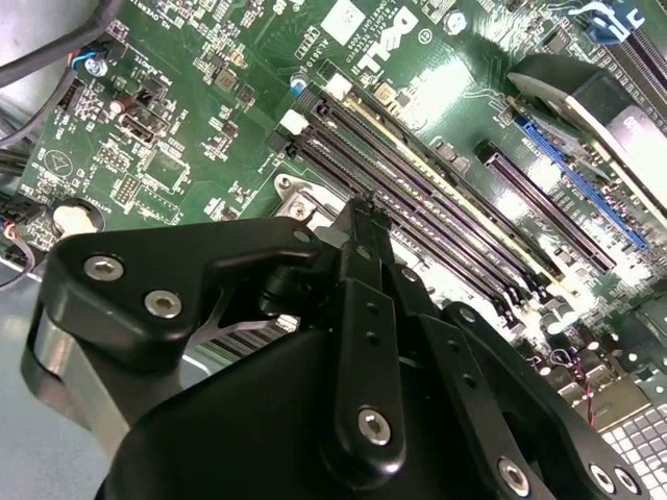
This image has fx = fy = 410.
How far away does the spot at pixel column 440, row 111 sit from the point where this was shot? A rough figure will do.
170 millimetres
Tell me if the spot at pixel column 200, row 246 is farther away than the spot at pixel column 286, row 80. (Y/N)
N
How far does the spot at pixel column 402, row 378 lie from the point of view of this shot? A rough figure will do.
86 millimetres
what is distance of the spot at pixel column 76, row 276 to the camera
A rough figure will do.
68 millimetres
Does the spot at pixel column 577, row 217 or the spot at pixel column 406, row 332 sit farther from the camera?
the spot at pixel column 577, row 217
